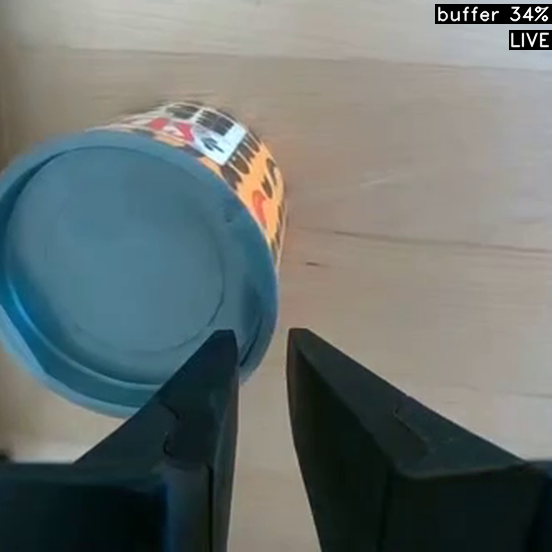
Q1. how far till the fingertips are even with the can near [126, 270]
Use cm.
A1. 1.2 centimetres

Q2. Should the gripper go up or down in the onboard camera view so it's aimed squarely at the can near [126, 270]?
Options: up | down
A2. up

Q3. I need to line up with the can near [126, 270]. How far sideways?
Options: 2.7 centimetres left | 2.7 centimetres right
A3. 2.7 centimetres left

